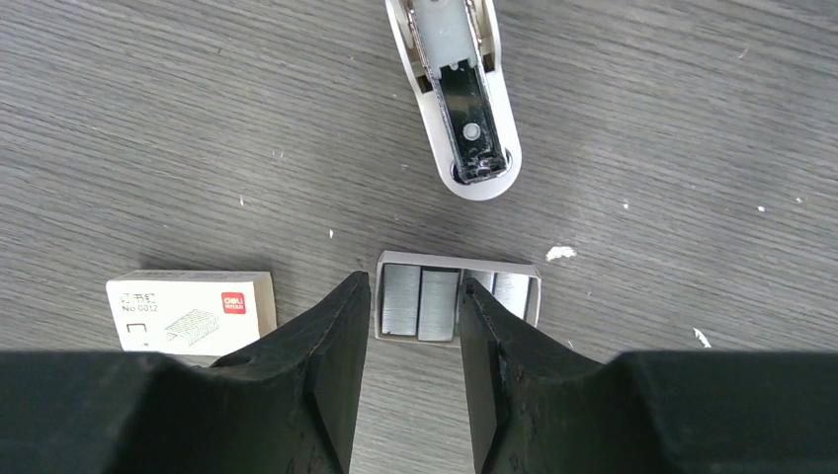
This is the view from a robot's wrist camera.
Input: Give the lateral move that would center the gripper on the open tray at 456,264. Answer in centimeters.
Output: right 1.5 centimeters
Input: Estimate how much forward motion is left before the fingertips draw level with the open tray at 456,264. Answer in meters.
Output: 0.007 meters
